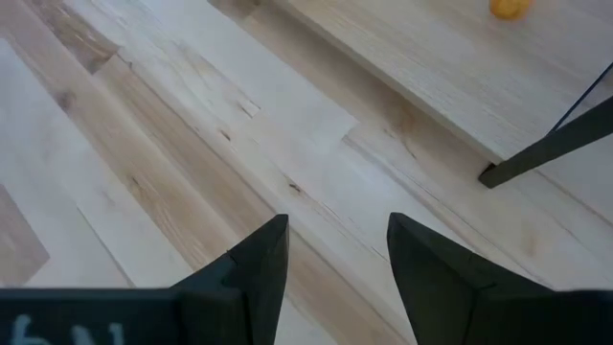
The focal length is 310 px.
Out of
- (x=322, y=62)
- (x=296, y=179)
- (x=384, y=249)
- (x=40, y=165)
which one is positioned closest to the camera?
(x=384, y=249)

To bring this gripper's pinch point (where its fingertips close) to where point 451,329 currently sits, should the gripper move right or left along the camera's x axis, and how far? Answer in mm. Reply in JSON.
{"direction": "right", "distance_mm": 20}

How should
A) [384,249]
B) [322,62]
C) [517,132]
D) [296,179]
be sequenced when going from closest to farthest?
[517,132] < [384,249] < [296,179] < [322,62]

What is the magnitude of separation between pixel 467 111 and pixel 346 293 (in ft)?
0.472

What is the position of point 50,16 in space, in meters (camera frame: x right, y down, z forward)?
(-0.284, -0.172, 0.336)

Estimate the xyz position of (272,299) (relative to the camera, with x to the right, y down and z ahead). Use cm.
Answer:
(-1.0, 3.3, 8.1)

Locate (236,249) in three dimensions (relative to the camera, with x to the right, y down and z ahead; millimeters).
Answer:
(-19, 19, 77)

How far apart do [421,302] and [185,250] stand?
212 mm

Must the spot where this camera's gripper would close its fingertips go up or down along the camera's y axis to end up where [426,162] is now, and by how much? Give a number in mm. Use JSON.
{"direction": "up", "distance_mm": 27}

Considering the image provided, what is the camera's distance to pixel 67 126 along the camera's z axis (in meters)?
0.296

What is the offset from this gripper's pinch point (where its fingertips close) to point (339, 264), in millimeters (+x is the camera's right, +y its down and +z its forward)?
(10, 46, 115)

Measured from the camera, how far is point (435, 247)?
0.252 feet

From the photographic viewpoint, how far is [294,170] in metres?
0.246

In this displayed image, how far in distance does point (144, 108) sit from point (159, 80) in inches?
1.17

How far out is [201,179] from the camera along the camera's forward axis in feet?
0.848

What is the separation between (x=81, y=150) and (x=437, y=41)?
1.030 feet

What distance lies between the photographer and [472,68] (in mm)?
194

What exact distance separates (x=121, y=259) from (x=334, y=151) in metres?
0.196

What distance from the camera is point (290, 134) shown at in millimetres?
254

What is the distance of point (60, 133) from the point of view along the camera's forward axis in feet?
0.971

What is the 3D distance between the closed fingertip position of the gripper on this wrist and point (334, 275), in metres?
0.125

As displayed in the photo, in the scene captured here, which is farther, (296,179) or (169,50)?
(169,50)

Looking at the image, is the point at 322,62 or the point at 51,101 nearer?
the point at 322,62

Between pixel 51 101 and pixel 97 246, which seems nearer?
pixel 97 246

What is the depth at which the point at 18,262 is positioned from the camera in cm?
27.0

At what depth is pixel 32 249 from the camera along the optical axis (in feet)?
0.889

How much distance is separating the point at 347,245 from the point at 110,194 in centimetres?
20.9
